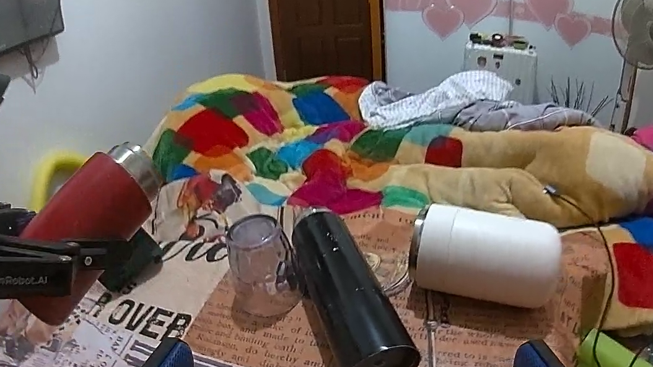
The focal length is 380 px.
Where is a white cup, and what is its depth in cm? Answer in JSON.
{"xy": [486, 260], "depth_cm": 31.9}
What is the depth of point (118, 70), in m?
1.385
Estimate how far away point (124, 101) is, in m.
1.464
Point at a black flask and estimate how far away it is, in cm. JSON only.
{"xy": [355, 297], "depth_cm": 30.7}
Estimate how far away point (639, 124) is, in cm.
163.4
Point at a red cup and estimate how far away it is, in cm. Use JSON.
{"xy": [88, 204], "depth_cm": 18.8}
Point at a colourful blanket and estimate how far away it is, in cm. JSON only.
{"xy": [362, 148], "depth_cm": 85.1}
